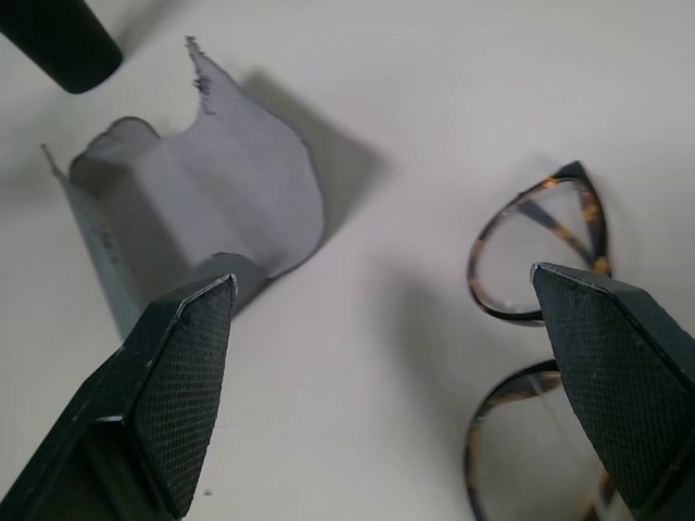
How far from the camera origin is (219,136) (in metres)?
0.258

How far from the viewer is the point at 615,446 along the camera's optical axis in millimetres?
71

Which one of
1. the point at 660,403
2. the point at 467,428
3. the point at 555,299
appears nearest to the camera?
the point at 660,403

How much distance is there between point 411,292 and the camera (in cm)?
16.7

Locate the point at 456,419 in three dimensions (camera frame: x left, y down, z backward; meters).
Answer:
(-0.036, 0.051, -0.137)

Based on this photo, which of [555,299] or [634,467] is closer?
[634,467]

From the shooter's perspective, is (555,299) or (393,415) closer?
(555,299)

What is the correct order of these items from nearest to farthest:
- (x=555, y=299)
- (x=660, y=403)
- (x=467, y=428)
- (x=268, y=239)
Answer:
(x=660, y=403)
(x=555, y=299)
(x=467, y=428)
(x=268, y=239)

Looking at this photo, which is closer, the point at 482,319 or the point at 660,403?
the point at 660,403

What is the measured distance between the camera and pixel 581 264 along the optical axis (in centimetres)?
14.9

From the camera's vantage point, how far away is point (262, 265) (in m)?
0.195

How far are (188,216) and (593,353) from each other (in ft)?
0.681

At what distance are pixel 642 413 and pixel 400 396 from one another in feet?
0.295

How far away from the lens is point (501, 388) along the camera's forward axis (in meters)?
0.137

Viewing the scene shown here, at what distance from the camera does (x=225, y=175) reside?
0.797ft

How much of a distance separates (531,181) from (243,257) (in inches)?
5.02

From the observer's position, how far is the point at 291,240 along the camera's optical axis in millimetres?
198

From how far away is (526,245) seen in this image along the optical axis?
0.525 feet

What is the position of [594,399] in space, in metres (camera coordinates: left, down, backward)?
(-0.045, 0.025, -0.077)

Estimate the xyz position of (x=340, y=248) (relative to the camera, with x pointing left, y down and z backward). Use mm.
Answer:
(1, -6, -187)

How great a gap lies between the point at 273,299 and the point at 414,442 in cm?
8.2

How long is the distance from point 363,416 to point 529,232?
0.299 ft

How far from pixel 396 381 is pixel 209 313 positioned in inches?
3.41
